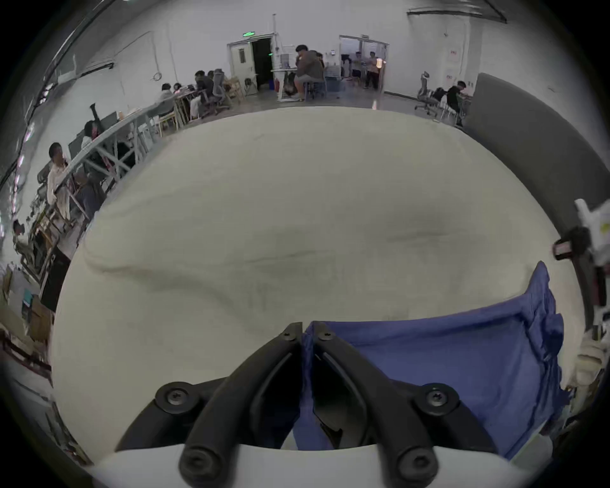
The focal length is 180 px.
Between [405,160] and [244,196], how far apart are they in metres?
0.41

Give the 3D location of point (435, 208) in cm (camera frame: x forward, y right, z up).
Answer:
(29.0, 25.4, 7.0)

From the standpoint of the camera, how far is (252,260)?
23.8 cm

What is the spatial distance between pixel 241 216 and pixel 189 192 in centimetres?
18.1

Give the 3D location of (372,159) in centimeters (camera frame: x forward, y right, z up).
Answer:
(39.6, 16.6, 21.2)

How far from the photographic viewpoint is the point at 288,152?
0.42 meters

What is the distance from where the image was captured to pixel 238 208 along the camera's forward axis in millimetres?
301

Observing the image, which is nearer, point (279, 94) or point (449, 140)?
point (449, 140)

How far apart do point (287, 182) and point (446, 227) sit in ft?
1.03

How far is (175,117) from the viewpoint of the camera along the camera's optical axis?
2.70 metres

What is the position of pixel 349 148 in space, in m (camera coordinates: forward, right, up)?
(0.431, 0.117, 0.258)

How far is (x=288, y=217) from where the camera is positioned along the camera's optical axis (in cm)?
28.2

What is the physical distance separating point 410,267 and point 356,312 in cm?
10.3

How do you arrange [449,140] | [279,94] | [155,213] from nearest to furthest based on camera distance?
[155,213] < [449,140] < [279,94]

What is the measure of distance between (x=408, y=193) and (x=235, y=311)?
364 millimetres

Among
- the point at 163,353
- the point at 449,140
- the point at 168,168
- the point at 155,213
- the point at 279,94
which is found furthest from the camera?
the point at 279,94

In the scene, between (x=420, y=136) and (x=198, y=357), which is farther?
(x=420, y=136)

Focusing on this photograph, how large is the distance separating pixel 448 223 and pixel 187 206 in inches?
20.27

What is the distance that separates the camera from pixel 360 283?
8.45 inches

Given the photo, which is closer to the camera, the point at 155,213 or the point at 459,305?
the point at 459,305

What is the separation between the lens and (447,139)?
56.7 centimetres

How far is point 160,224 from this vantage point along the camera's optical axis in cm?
29.1

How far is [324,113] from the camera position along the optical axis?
0.67 metres
